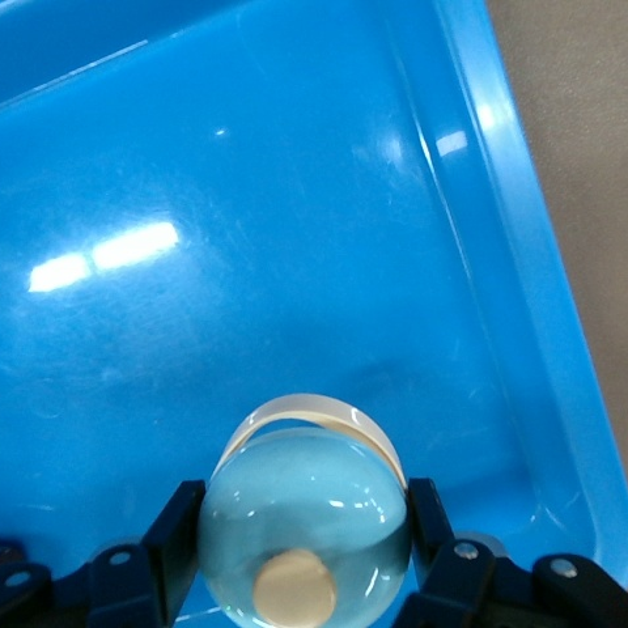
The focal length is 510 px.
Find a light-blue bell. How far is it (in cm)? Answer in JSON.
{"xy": [304, 525], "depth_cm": 12.0}
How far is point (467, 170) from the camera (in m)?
0.159
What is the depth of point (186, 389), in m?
0.198
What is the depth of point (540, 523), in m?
0.189
